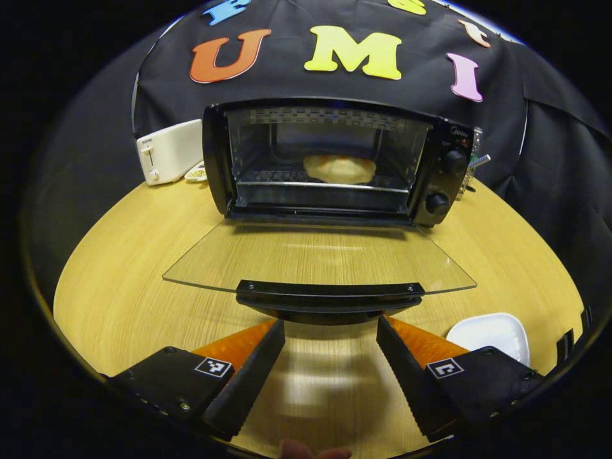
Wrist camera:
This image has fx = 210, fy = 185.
(1) Quick one: depth of the surface at (162, 237)?
Options: 26.1 cm | 12.2 cm
Solution: 26.1 cm
(2) Quick one: depth of the surface at (349, 234)?
Options: 52.5 cm | 12.8 cm | 25.9 cm
Solution: 25.9 cm
(3) Quick one: depth of the surface at (420, 227)?
Options: 72.8 cm | 44.0 cm | 26.7 cm
Solution: 26.7 cm
(4) Quick one: depth of the surface at (307, 266)?
Options: 38.4 cm | 21.7 cm
Solution: 21.7 cm
(5) Quick one: depth of the surface at (396, 97)?
Options: 50.3 cm | 86.1 cm
Solution: 50.3 cm
(6) Quick one: depth of the surface at (237, 241)?
Options: 11.8 cm | 25.1 cm | 5.5 cm
Solution: 25.1 cm
(7) If I'm looking through this camera, how far away is the surface at (219, 307)?
Options: 35.1 cm | 17.3 cm
Solution: 17.3 cm
